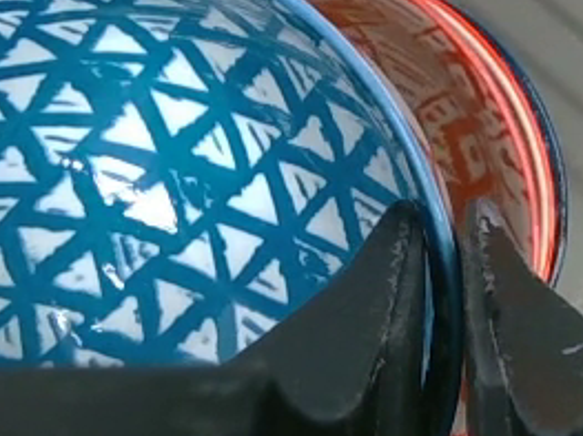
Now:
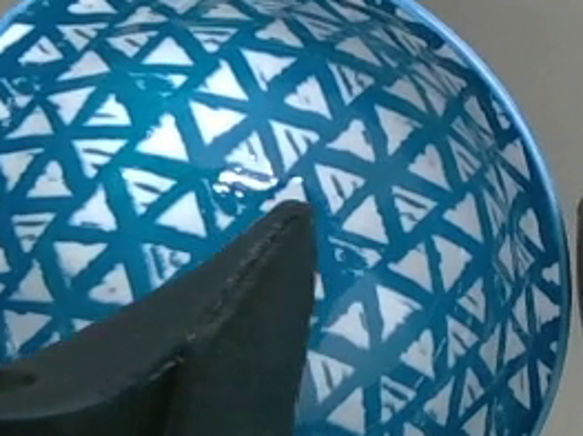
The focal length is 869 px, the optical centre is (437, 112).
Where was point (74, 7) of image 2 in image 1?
moved
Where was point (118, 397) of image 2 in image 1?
on the gripper
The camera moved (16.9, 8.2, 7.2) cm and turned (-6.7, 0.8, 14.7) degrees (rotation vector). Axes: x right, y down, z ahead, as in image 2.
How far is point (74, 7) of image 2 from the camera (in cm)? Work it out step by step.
In image 1: it moved, so can't triangulate
Depth ≈ 14.5 cm
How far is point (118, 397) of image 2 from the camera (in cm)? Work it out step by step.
In image 1: it moves with the camera, so can't triangulate
Depth ≈ 6.8 cm
